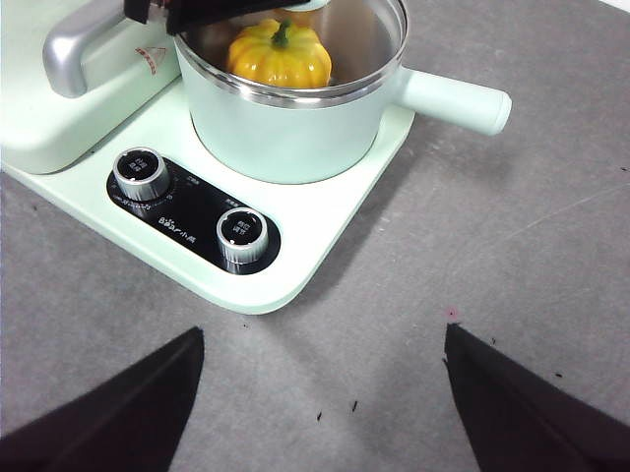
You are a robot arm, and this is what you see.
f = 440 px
Input: What depth does the camera see the pumpkin at (281, 55) at? Give it in inches.
Output: 13.0 inches.
Input: Tell me how far into the scene the point at (563, 385) sits, measured from the camera. Give it in inches.
Output: 13.4 inches.
Input: What's the straight distance from the pumpkin at (281, 55) over to the point at (367, 420)? Give it in inches.
Output: 10.7 inches.
Input: For the point at (224, 401) and the point at (419, 206), whose distance to the camera is larger?
Output: The point at (419, 206).
Input: Depth estimate for the point at (385, 400), please. Give it in inches.
Output: 12.6 inches.
Input: Checking: how far is the point at (367, 420) from my camera right now? Give it in inches.
Output: 12.3 inches.
